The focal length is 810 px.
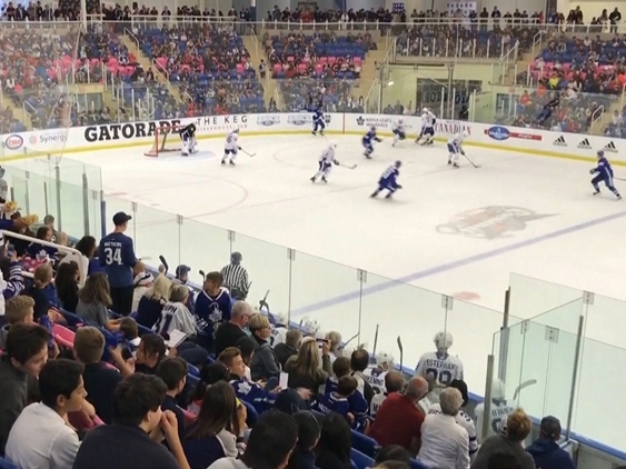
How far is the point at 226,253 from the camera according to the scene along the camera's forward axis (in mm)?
8522

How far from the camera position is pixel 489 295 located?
9.79 m

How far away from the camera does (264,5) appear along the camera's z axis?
3567 cm

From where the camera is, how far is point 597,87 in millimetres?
23303

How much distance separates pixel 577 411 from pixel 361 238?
707 centimetres

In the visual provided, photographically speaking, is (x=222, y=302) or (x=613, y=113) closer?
(x=222, y=302)

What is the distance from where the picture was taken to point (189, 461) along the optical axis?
3.15m

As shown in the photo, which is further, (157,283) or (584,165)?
(584,165)

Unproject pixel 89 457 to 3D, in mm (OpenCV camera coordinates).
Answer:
(-707, 705, 2551)

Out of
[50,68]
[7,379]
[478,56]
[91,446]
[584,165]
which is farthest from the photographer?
[478,56]

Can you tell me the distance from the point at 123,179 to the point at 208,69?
1070 cm

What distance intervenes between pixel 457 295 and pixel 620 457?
455cm

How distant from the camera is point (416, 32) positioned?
28098mm

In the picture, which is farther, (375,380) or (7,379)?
(375,380)

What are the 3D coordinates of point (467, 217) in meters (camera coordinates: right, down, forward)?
(2.62, -0.29, 13.89)

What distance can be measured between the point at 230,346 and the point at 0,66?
11.7 metres

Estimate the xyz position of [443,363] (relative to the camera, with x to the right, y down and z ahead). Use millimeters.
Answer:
(931, 928, 5861)

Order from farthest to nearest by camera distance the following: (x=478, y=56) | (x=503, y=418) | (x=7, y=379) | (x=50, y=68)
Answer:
(x=478, y=56) > (x=50, y=68) > (x=503, y=418) > (x=7, y=379)

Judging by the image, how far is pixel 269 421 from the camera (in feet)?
8.83

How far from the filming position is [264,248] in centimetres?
807

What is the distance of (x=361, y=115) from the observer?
25.0 meters

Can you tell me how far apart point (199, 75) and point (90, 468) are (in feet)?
78.8

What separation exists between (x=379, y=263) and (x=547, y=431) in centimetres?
657
